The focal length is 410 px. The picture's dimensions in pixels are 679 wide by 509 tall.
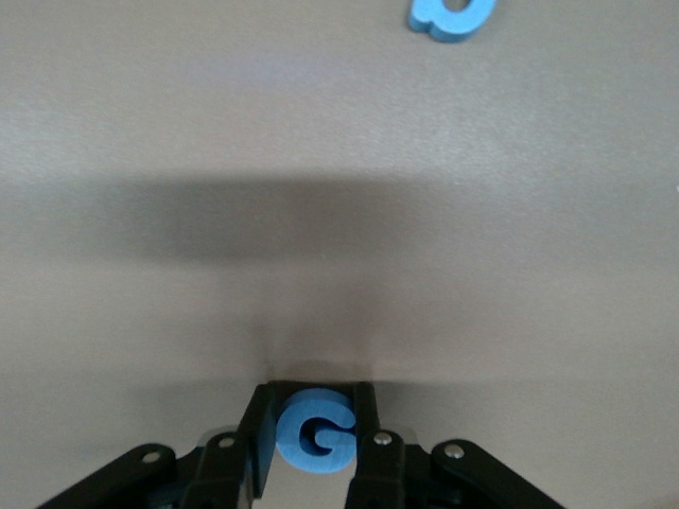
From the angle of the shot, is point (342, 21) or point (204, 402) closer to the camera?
point (342, 21)

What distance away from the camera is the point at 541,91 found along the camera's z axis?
133 millimetres

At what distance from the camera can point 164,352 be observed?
155mm

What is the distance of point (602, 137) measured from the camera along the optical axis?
13.5cm

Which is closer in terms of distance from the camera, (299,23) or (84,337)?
(299,23)

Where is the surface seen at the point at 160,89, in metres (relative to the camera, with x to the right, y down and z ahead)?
(-0.061, -0.056, 0.137)

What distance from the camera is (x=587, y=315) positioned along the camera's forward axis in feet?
0.478

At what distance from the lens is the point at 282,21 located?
0.433 ft

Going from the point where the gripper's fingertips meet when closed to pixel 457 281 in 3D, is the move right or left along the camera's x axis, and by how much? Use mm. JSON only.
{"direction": "right", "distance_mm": 52}

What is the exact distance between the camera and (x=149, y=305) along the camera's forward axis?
0.152 metres

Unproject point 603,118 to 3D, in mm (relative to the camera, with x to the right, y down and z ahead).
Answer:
(86, -45, 133)

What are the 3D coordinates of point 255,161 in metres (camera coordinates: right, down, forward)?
(-0.030, -0.032, 0.141)

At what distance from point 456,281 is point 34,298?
157 mm

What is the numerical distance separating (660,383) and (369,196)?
0.127 m

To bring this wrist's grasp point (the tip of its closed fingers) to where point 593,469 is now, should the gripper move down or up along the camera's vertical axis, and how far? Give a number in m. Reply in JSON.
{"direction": "down", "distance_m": 0.022}

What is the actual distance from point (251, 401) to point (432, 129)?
0.113 meters

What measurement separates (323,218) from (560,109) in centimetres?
8.6

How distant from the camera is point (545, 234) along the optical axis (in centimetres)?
14.1

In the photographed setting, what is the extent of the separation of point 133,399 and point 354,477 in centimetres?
10.7

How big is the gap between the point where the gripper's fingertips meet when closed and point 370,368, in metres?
0.030

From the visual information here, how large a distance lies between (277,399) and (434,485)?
0.071m

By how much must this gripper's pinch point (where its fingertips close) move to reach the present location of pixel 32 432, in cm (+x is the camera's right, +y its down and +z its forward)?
(-11.4, 1.1, 0.0)

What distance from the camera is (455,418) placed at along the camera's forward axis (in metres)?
0.155

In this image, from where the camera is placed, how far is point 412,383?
0.153 metres

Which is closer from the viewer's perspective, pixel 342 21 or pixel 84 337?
pixel 342 21
